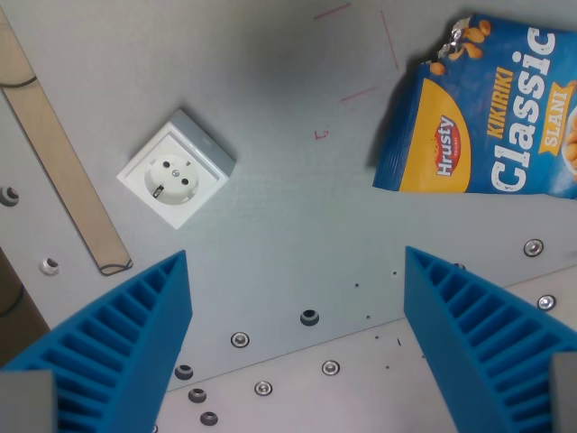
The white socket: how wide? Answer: 2.2 in
